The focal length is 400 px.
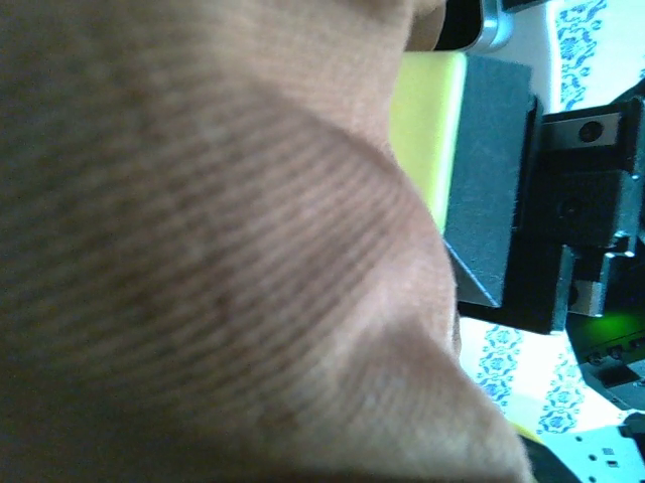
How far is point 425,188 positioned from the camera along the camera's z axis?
81 millimetres

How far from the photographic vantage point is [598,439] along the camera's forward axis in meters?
0.36

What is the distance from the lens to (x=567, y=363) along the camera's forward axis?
64.9 centimetres

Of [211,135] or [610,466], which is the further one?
[610,466]

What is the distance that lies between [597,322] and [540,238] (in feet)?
0.38

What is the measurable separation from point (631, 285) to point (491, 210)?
140mm

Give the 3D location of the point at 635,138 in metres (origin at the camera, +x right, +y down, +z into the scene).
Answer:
(0.082, -0.027, 0.101)

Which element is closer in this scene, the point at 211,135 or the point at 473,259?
the point at 211,135

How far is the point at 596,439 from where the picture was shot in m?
0.36

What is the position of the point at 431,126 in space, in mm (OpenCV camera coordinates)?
(23, -24, 80)

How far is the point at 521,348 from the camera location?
0.66m

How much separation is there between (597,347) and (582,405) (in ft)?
2.02

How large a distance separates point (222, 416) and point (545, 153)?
0.369 feet

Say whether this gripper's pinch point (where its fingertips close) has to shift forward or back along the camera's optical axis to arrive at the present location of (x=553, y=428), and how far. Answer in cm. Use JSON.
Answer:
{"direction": "forward", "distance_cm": 59.0}

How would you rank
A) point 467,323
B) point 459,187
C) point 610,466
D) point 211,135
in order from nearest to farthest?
point 211,135, point 459,187, point 610,466, point 467,323

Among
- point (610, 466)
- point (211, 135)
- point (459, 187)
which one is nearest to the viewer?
point (211, 135)

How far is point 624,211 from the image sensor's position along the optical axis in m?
0.10

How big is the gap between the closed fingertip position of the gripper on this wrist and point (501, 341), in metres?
0.66

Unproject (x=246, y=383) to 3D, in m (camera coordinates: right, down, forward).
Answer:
(-0.009, 0.017, 0.049)

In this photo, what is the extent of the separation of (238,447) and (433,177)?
0.06 metres

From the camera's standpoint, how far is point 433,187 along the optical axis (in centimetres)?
8.1

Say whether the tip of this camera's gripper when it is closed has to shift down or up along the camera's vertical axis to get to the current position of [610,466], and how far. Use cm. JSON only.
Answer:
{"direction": "down", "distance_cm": 16.4}

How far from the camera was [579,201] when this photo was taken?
10.1 cm

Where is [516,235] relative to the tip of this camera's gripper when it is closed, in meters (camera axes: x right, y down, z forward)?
(0.054, -0.037, 0.015)

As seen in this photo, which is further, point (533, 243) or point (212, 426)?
point (533, 243)

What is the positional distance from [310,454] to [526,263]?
0.08 m

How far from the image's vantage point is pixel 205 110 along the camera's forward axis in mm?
45
